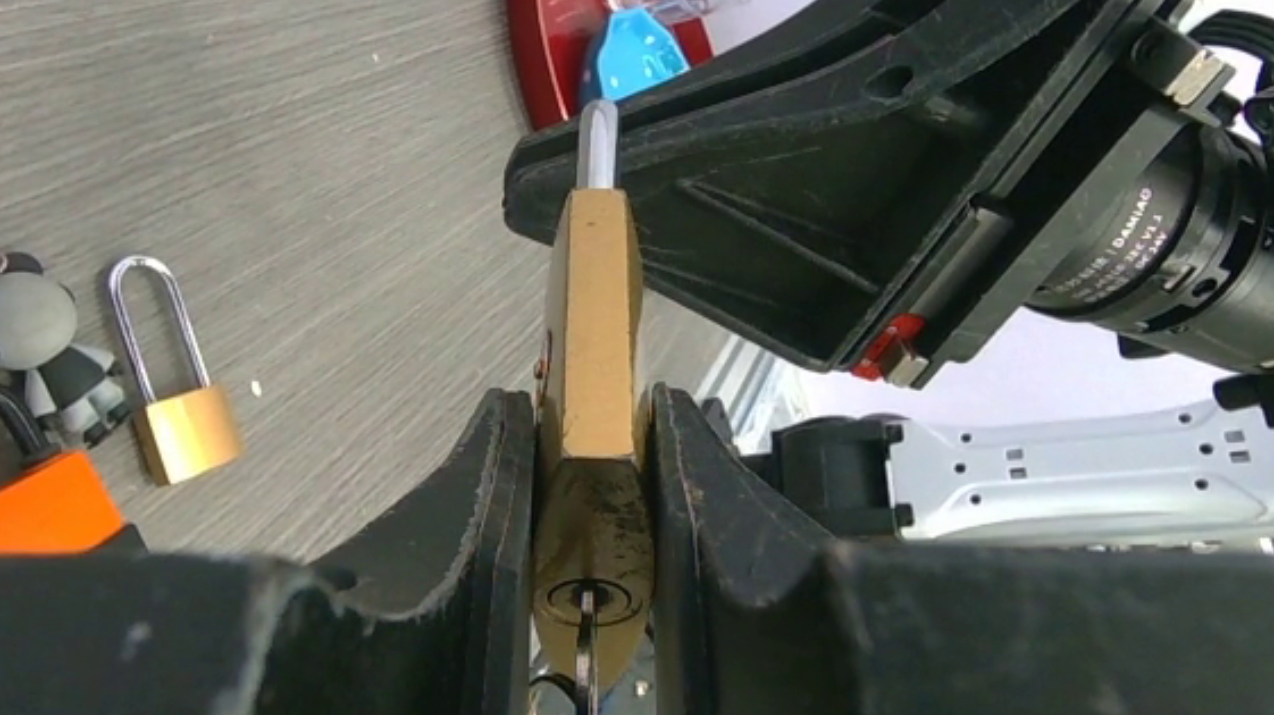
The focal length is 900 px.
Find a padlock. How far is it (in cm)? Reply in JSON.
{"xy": [189, 436], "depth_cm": 28.2}
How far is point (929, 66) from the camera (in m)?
0.164
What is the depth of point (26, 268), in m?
0.249
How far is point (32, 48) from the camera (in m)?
0.271
